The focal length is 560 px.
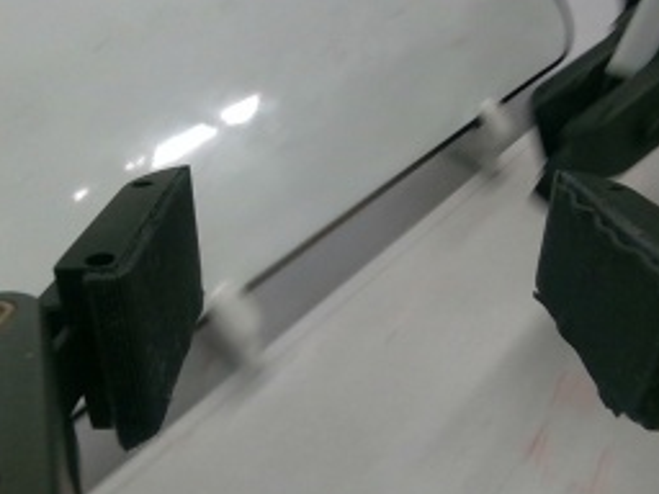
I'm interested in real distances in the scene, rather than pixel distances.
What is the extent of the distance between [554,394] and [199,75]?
0.590 feet

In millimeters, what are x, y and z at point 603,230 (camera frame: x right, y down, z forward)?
(44, -3, 88)

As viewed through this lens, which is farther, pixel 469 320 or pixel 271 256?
pixel 469 320

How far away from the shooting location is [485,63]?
287 mm

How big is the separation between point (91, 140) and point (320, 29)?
0.358 ft

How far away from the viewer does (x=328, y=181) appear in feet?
0.742

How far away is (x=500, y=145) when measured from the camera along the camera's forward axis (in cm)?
30.6

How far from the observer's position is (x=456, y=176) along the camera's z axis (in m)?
0.295

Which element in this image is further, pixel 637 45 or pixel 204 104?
pixel 204 104

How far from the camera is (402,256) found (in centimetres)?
25.5

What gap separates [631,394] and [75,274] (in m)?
0.081

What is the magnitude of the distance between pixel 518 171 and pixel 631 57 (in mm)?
146

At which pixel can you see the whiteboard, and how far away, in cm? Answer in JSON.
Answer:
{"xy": [114, 93], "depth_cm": 19.1}

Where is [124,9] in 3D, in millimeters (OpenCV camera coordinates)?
(-72, -84, 199)

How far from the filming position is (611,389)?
87 millimetres

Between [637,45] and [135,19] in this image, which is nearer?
[637,45]

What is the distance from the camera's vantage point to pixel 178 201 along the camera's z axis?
0.098 meters

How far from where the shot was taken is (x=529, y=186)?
0.292 meters
